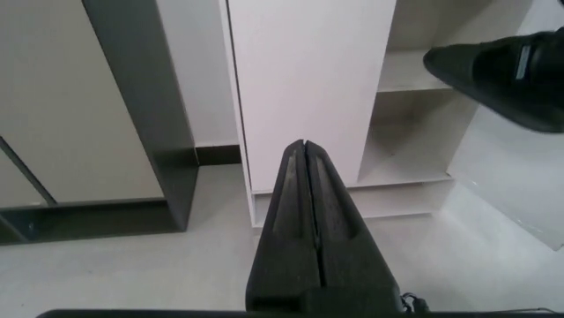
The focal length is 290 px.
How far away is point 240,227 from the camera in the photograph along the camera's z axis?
797 mm

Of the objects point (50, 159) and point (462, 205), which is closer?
point (50, 159)

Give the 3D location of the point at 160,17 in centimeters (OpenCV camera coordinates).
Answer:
(-29.2, -35.1, 68.6)

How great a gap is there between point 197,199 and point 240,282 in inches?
12.21

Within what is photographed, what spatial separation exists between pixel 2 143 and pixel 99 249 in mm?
339

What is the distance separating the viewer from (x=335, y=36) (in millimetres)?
462

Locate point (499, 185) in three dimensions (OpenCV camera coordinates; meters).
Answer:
(0.452, 0.046, 0.594)

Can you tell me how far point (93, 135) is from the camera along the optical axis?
21.98 inches

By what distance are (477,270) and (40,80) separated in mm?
984

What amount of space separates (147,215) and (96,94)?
398 millimetres

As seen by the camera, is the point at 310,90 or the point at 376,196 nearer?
the point at 310,90

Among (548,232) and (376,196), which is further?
(376,196)

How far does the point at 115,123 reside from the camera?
0.545 m

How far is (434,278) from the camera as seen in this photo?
673 millimetres

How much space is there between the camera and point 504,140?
1.817ft

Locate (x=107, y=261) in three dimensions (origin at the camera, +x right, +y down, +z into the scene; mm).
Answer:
(-444, 250, 727)

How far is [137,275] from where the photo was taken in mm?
699

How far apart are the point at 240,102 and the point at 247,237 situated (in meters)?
0.393

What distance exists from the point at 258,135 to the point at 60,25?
36.0 centimetres

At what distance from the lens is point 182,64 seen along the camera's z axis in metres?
0.763

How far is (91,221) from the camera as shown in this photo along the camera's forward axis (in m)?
0.789
